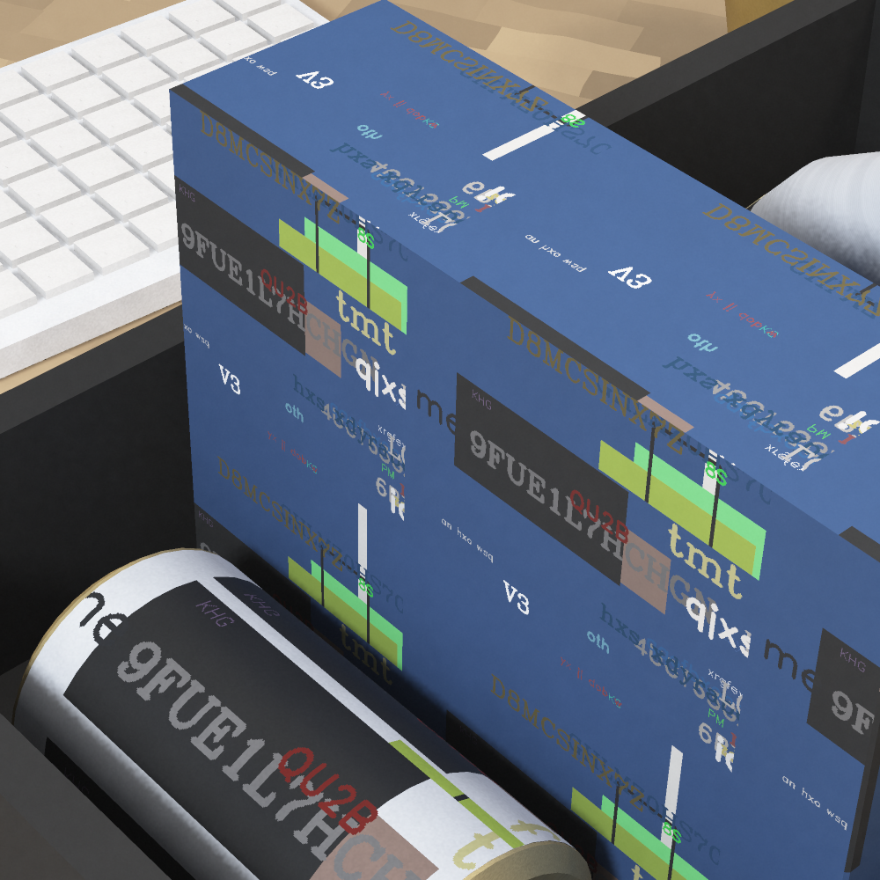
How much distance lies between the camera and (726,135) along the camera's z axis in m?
0.685

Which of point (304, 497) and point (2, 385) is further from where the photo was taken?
point (2, 385)

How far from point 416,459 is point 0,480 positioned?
0.117 meters

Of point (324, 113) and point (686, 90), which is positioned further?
point (686, 90)

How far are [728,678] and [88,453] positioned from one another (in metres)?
0.194

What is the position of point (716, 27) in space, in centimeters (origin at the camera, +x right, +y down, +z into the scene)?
(9.6, -14.3, 83.1)

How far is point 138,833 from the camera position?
1.614ft

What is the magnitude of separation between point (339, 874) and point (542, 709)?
57mm

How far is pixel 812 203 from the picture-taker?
535mm

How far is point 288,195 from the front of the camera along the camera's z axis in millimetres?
480

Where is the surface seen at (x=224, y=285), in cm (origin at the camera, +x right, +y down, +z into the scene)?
(-4.6, -3.3, 51.5)

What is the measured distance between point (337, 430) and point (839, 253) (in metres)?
0.119

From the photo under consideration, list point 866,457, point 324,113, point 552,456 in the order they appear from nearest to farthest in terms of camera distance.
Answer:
1. point 866,457
2. point 552,456
3. point 324,113

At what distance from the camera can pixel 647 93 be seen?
0.657 m

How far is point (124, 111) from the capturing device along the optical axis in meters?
0.756

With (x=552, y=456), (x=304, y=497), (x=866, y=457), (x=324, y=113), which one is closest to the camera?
(x=866, y=457)

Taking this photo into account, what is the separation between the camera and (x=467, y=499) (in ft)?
1.566

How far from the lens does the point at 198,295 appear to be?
526 millimetres

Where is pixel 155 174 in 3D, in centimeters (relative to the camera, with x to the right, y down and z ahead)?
(-8.7, -8.1, 72.8)

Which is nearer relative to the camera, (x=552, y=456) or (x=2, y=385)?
(x=552, y=456)

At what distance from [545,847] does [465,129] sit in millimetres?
145

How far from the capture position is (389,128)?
48.8 centimetres
